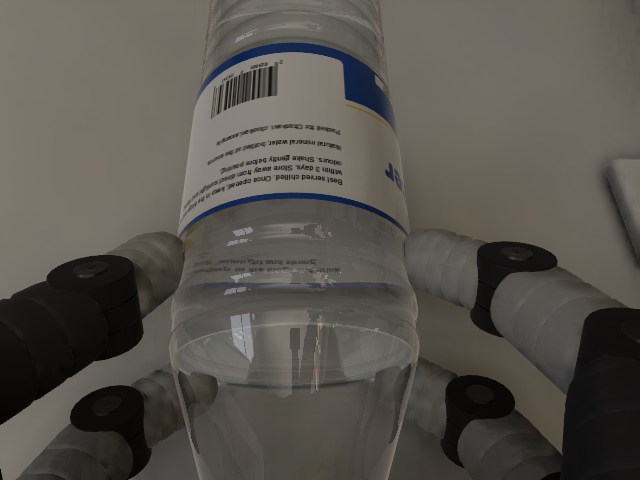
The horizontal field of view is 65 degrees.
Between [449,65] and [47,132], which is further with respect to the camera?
[449,65]

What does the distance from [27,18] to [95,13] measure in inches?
1.22

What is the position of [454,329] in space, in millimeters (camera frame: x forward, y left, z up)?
(177, -47, -31)

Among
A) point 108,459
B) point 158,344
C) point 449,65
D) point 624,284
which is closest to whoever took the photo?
point 108,459

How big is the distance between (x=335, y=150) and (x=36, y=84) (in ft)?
0.558

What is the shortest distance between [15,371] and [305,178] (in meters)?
0.065

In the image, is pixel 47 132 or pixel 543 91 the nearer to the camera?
pixel 47 132

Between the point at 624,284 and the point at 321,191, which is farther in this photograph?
the point at 624,284

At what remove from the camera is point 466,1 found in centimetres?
26.6

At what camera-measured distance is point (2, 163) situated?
199mm

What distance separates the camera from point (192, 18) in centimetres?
24.7

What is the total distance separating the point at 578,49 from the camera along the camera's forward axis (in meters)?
0.253

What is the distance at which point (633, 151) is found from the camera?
8.75 inches

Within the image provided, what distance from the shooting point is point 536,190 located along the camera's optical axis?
0.684 feet

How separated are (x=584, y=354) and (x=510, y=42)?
217 mm

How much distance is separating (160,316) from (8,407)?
94 millimetres

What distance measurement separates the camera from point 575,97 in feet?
0.776

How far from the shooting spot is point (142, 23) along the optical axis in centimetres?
24.3

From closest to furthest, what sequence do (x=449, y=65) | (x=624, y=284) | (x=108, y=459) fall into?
(x=108, y=459) → (x=624, y=284) → (x=449, y=65)

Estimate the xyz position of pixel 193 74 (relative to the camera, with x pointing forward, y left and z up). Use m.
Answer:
(0.229, 0.057, 0.075)

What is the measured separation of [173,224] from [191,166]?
6.5cm

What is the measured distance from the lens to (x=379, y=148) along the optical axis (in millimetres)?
128

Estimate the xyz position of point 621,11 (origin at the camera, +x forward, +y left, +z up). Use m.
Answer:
(0.270, -0.161, 0.122)
